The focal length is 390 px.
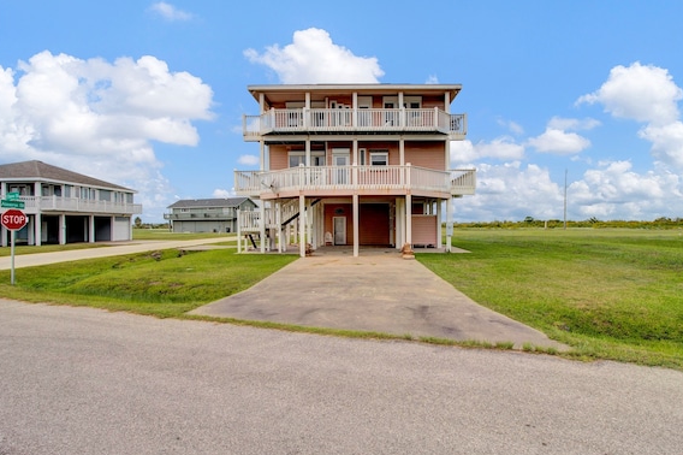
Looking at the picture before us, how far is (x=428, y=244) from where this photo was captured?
72.4 feet

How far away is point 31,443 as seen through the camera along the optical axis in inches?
133

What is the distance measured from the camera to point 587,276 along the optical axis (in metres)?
12.3

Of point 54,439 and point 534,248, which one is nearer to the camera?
point 54,439

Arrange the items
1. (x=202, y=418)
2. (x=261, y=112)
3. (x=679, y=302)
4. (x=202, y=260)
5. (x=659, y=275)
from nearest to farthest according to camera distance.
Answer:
1. (x=202, y=418)
2. (x=679, y=302)
3. (x=659, y=275)
4. (x=202, y=260)
5. (x=261, y=112)

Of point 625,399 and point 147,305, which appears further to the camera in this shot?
point 147,305

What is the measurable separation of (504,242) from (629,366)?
25117 mm

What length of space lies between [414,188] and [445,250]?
14.8 feet

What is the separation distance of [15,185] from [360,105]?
32147 millimetres

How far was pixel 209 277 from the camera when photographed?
1296 centimetres

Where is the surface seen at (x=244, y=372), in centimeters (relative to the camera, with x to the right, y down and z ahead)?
(-118, 178, 489)

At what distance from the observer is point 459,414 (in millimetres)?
3655

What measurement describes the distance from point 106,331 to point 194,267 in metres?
8.65

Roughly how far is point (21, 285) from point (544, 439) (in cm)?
1614

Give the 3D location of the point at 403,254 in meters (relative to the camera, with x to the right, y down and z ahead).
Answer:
(2.67, 1.15, 16.81)

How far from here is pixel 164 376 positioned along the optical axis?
4.81 m

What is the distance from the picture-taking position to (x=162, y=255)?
22.3 metres

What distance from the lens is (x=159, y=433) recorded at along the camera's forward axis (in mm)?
3470

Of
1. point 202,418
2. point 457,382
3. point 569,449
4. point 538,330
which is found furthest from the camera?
point 538,330

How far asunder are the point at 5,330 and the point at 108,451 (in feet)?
19.0

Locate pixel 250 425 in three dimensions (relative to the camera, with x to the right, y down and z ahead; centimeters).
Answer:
(-80, 176, 355)

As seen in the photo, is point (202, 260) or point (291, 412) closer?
point (291, 412)

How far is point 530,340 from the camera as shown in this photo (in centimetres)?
609
